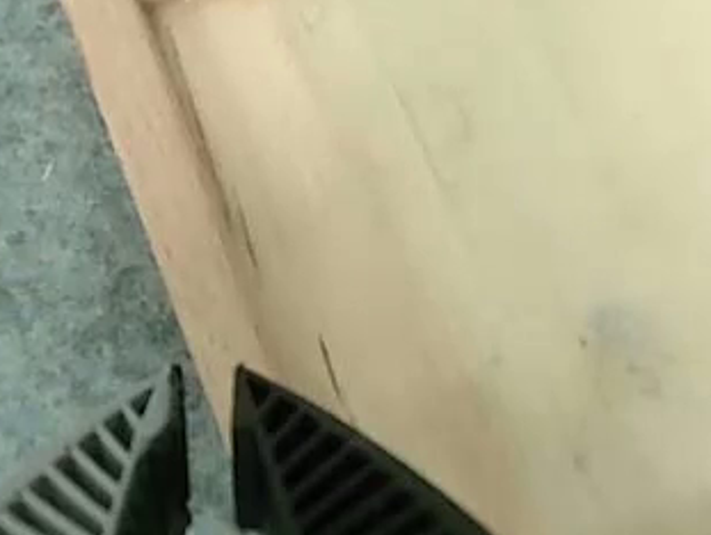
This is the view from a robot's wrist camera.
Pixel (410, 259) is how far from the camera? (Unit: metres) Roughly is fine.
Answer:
0.15 meters
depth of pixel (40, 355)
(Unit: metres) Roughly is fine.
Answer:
0.15 meters
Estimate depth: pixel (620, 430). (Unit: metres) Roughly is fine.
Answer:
0.14 meters
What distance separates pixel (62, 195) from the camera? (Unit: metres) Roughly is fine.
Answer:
0.15 meters
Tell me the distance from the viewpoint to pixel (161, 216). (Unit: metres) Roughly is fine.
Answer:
0.14 meters
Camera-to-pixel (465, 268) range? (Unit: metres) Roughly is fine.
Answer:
0.15 meters
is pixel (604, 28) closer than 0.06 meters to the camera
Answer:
No
